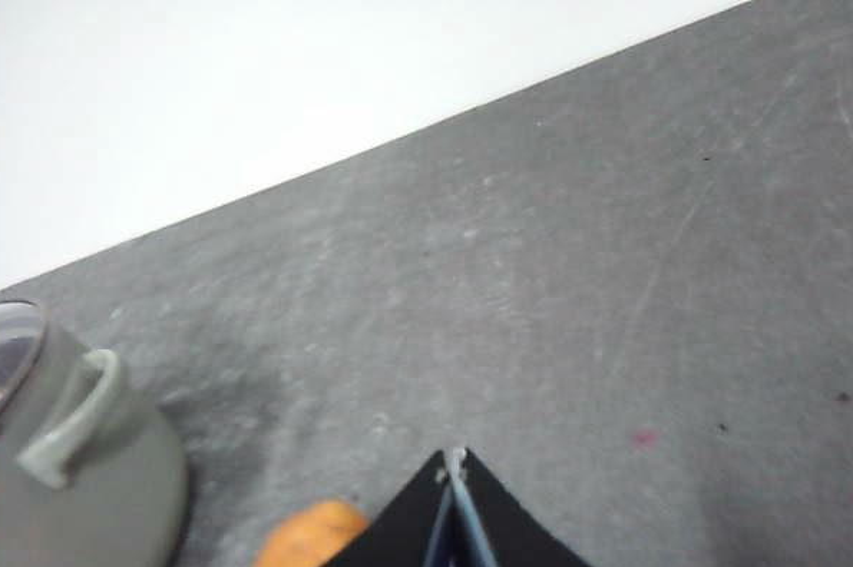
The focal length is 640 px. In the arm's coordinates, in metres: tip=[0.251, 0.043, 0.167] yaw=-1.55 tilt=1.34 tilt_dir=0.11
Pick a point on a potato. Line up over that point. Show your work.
Potato: pixel (306, 550)
Spot straight below the gripper: below the picture
Gap right in the picture: about -0.101 m
Gap up in the picture: about 0.075 m
Picture right, in the arm's axes = (cos(yaw), sin(yaw)) = (cos(-1.55), sin(-1.55)) = (0.021, -1.000)
Picture up, in the arm's axes = (-sin(yaw), cos(yaw)) = (1.000, 0.021)
Move = gap right * picture right + gap up * picture up = -0.101 * (0.021, -1.000) + 0.075 * (1.000, 0.021) = (0.073, 0.103) m
New position = tip + move = (0.251, 0.043) + (0.073, 0.103) = (0.324, 0.146) m
Distance to move = sqrt(0.073^2 + 0.103^2) = 0.126 m
Lined up before the move (within 0.02 m)? 0.126 >= 0.02, so no
